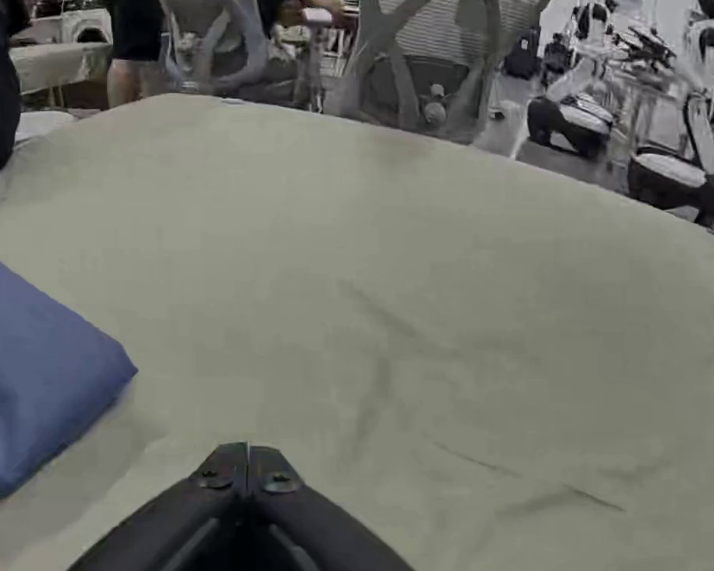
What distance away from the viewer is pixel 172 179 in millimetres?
581

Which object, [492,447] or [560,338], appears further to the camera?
[560,338]

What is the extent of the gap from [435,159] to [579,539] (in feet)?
2.355

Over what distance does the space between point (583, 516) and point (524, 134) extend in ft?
12.188

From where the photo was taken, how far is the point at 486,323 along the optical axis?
16.24 inches

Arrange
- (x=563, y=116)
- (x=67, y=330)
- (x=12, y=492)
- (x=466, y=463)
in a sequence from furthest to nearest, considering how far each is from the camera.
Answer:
(x=563, y=116) → (x=466, y=463) → (x=67, y=330) → (x=12, y=492)

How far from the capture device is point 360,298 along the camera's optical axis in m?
0.413

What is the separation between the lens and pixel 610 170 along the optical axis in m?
3.084

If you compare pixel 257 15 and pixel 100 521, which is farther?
pixel 257 15

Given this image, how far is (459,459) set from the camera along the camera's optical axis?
279mm

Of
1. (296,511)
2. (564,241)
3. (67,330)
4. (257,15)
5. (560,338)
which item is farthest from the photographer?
(257,15)

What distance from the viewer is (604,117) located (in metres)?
3.213

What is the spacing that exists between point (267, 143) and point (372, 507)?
2.236 feet

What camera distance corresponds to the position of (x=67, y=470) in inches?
8.05

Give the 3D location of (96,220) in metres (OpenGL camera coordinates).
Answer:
(-0.303, 0.075, -0.450)

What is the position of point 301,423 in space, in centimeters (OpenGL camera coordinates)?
(-3.4, -9.1, -28.1)

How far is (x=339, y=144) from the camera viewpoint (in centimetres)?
82.0

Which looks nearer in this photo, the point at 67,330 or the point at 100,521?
the point at 100,521

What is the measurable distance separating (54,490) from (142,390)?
0.310ft

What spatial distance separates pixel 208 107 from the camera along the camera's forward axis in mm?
969

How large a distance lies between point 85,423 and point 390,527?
0.190m

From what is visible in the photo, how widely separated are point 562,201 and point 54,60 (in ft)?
6.056

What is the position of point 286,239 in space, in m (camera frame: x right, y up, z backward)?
(-0.078, 0.052, -0.483)
